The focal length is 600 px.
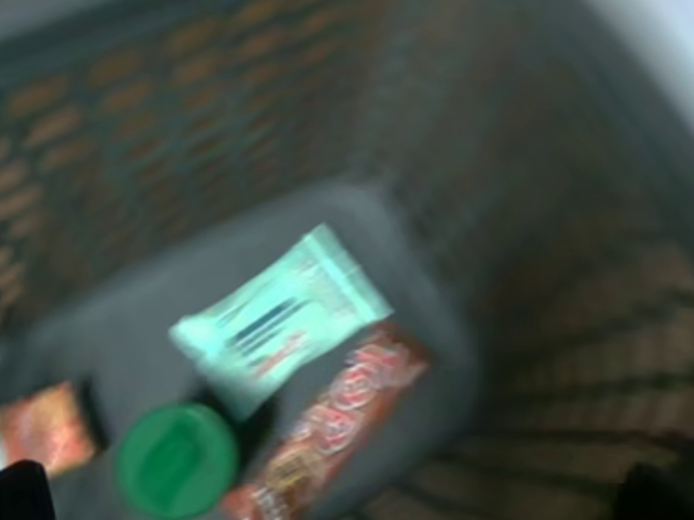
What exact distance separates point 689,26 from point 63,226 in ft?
1.731

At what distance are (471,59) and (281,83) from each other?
0.119 metres

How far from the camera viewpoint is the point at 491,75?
0.360 m

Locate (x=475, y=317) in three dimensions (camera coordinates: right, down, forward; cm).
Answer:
(9.7, 4.4, 45.4)

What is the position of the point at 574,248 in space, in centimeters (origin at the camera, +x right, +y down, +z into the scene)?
(13.0, -0.6, 34.6)

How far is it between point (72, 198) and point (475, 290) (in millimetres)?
280

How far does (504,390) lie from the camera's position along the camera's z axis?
425mm

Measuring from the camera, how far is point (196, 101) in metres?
0.308

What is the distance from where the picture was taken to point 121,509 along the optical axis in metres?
0.390

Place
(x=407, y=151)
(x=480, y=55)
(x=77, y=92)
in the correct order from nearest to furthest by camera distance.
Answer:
(x=77, y=92)
(x=480, y=55)
(x=407, y=151)

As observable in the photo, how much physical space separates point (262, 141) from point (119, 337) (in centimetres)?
18.0

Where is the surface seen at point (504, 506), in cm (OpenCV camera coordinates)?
(8.1, 12.8, 30.5)

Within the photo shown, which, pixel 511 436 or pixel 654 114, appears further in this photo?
pixel 511 436

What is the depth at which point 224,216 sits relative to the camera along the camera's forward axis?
0.445 m

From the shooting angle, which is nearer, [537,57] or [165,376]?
[537,57]

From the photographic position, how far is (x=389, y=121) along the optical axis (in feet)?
1.369

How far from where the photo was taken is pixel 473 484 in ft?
1.145

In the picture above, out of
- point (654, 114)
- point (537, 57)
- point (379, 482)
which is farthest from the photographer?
point (379, 482)

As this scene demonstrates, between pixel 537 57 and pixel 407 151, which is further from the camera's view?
pixel 407 151

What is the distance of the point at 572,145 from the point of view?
1.074ft

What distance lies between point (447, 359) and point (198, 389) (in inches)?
7.39

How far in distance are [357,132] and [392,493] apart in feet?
0.819

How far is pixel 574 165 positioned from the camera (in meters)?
0.329
